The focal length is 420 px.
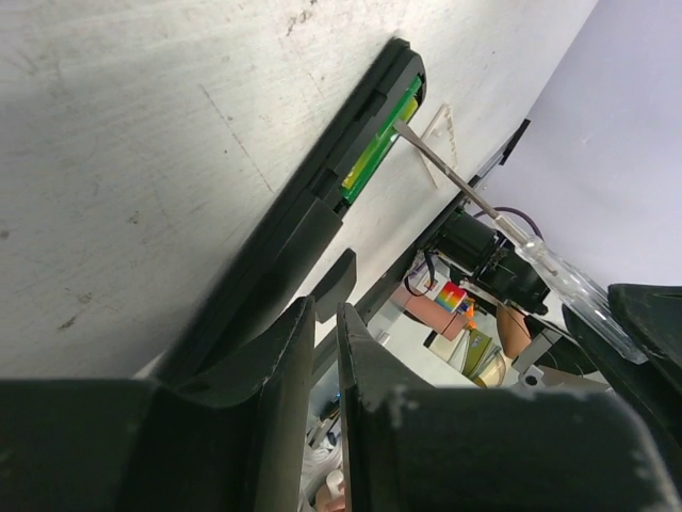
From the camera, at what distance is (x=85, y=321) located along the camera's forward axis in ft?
0.289

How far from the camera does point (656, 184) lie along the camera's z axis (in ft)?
2.117

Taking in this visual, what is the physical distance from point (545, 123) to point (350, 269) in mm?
610

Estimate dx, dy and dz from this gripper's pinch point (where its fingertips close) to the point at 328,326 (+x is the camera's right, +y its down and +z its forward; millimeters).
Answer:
(-3, 34, 174)

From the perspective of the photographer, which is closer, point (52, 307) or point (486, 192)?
point (52, 307)

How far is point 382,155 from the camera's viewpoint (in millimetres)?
143

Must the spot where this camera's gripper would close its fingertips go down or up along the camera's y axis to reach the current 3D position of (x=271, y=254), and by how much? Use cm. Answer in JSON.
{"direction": "up", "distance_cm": 1.9}

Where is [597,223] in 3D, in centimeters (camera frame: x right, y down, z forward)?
(45.5, -6.6, 73.0)

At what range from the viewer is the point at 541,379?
934 mm

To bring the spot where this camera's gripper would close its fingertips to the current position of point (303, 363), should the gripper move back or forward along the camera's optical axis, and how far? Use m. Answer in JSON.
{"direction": "back", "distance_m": 0.028}

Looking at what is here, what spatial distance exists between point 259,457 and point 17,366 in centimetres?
5.3

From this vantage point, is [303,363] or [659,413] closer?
[303,363]

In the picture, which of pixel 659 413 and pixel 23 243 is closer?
pixel 23 243

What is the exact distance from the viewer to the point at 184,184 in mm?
88

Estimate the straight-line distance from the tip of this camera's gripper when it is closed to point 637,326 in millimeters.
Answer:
114

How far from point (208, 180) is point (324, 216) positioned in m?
0.046

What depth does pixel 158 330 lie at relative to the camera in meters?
0.115

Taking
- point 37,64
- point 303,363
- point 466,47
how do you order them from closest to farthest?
point 37,64, point 303,363, point 466,47

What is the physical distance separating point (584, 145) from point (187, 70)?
755 millimetres

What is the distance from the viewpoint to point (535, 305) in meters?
0.475

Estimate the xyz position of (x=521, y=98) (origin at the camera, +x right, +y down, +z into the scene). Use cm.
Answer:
(21.1, -18.7, 48.0)

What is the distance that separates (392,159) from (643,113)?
604 mm

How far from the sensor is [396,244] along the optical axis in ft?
1.202

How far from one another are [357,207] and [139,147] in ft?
0.452

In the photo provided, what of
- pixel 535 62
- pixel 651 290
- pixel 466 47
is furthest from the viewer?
pixel 535 62

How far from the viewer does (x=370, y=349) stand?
0.097 m

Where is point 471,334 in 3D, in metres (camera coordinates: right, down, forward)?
(1.004, 0.556, 3.165)
